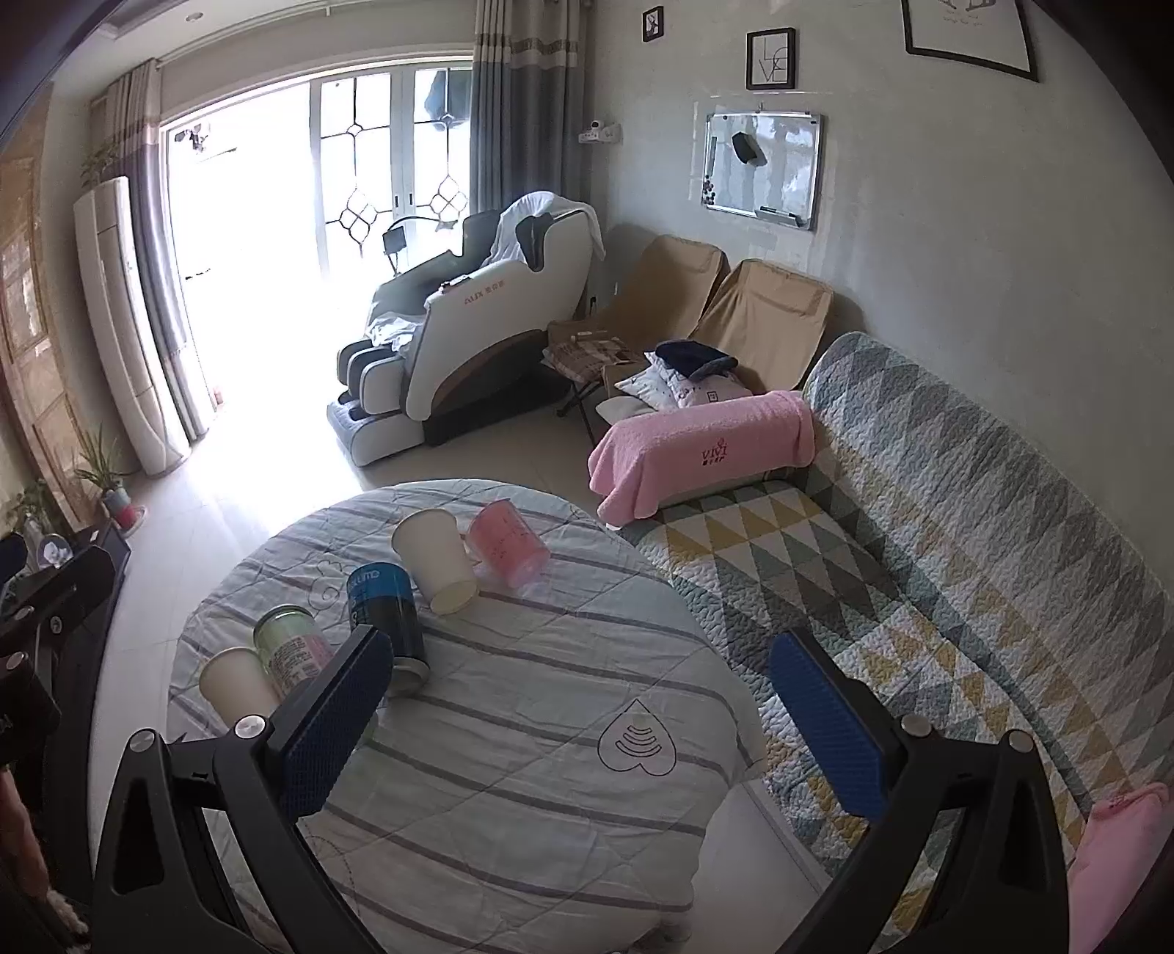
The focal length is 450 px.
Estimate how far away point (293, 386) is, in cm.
250.8
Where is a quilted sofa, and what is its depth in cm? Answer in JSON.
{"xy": [954, 572], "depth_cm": 78.4}
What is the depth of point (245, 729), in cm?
6.2
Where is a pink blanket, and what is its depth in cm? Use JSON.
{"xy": [704, 451], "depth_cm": 103.3}
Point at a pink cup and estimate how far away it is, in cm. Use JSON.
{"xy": [505, 547], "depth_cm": 43.8}
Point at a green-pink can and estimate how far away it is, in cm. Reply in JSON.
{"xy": [289, 649], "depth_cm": 30.7}
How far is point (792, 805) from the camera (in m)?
0.622
